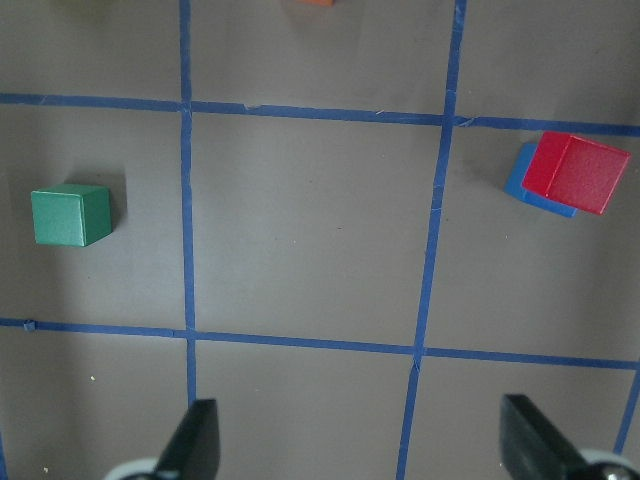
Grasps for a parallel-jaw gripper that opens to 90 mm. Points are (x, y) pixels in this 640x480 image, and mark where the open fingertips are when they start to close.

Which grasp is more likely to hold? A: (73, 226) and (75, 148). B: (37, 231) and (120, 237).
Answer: B

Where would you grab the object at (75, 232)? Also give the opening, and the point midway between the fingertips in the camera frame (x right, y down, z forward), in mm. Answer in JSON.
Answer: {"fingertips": [[62, 250], [111, 186]], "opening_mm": 86, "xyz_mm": [-228, -20, 450]}

